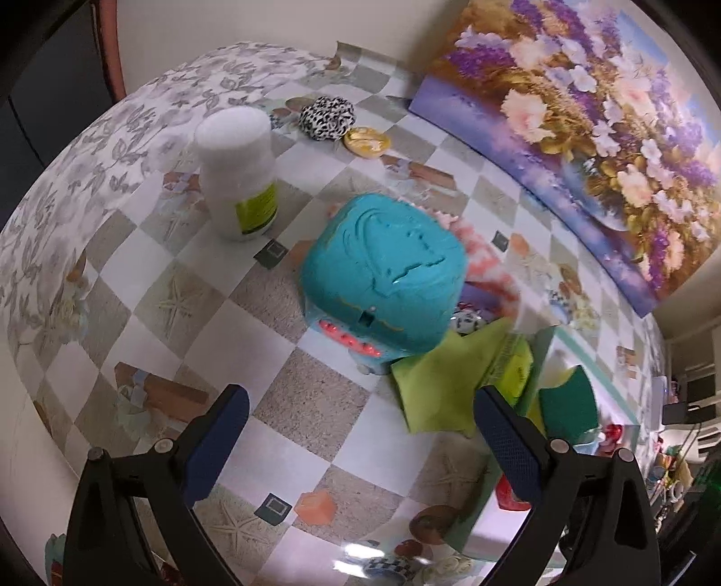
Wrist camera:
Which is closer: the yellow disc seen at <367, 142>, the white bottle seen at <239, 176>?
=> The white bottle
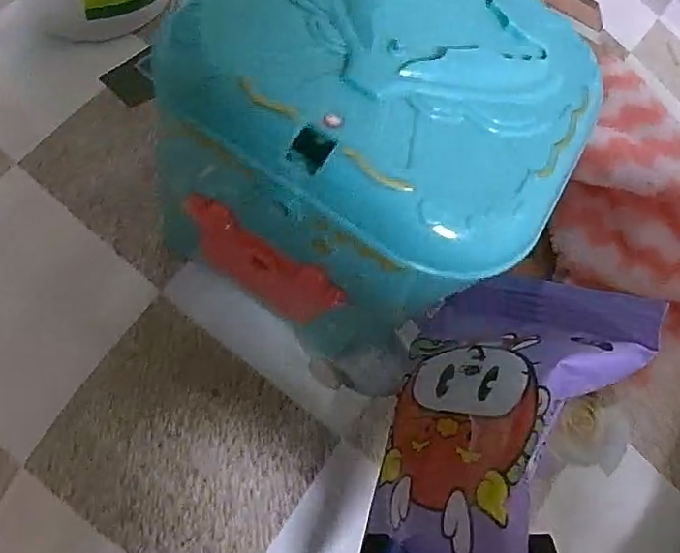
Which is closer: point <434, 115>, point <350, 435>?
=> Point <434, 115>
